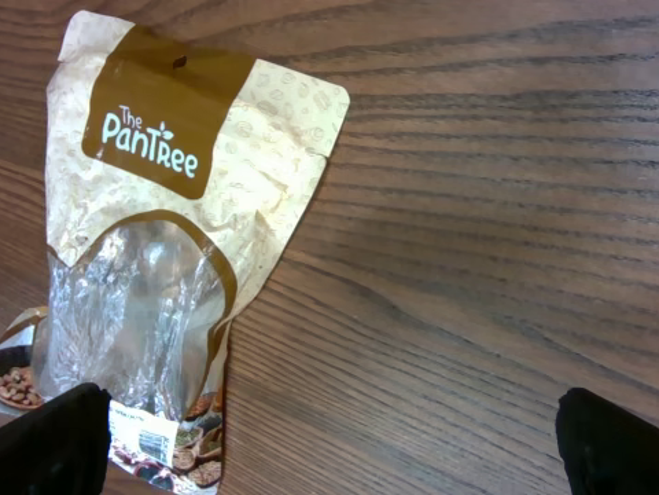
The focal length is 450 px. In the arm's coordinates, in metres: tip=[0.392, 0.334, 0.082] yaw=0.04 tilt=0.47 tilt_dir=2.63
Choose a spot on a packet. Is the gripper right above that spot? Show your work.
Packet: pixel (194, 129)
Spot straight below the gripper: (436, 297)
Error right in the picture: about -0.098 m
Error up in the picture: about 0.064 m
Picture right, in the arm's axes = (cos(yaw), sin(yaw)) = (cos(0.04), sin(0.04)) = (0.999, 0.040)
Picture up, in the arm's axes = (-sin(yaw), cos(yaw)) = (-0.040, 0.999)
Move = error right * picture right + error up * picture up = -0.098 * (0.999, 0.040) + 0.064 * (-0.040, 0.999) = (-0.100, 0.060) m
Goal = tip + move = (0.392, 0.334) + (-0.100, 0.060) = (0.292, 0.394) m
Length of the move = sqrt((-0.100)^2 + 0.060^2) = 0.117 m
Lined up (within 0.02 m)? 0.117 >= 0.02, so no
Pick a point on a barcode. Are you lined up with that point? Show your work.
Barcode: pixel (151, 442)
Spot straight below the gripper: (436, 297)
Error right in the picture: about -0.129 m
Error up in the picture: about -0.082 m
Picture right, in the arm's axes = (cos(yaw), sin(yaw)) = (cos(0.04), sin(0.04)) = (0.999, 0.040)
Picture up, in the arm's axes = (-sin(yaw), cos(yaw)) = (-0.040, 0.999)
Move = error right * picture right + error up * picture up = -0.129 * (0.999, 0.040) + (-0.082) * (-0.040, 0.999) = (-0.126, -0.087) m
Goal = tip + move = (0.392, 0.334) + (-0.126, -0.087) = (0.266, 0.247) m
Length of the move = sqrt((-0.126)^2 + (-0.087)^2) = 0.153 m
Lined up (within 0.02 m)? 0.153 >= 0.02, so no
